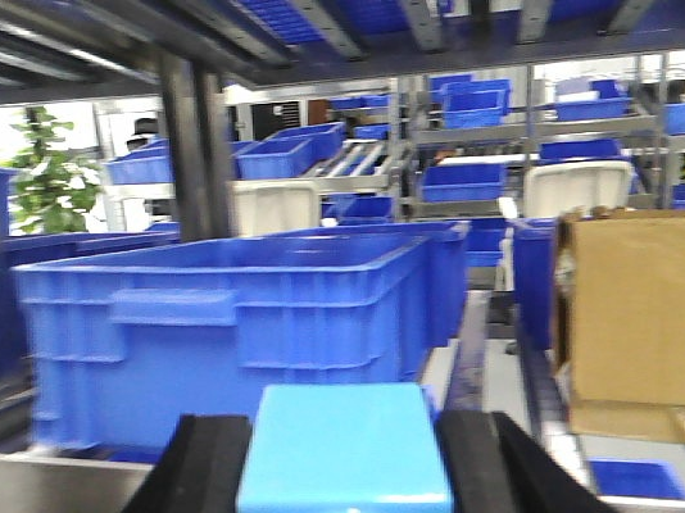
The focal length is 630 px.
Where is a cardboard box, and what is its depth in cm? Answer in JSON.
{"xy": [652, 311], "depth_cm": 48.8}
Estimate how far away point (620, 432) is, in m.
0.511
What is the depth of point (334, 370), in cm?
48.9
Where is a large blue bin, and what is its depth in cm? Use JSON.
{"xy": [150, 336], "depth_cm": 51.2}
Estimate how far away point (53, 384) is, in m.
0.559
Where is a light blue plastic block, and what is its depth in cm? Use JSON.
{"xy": [344, 499], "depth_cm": 8.7}
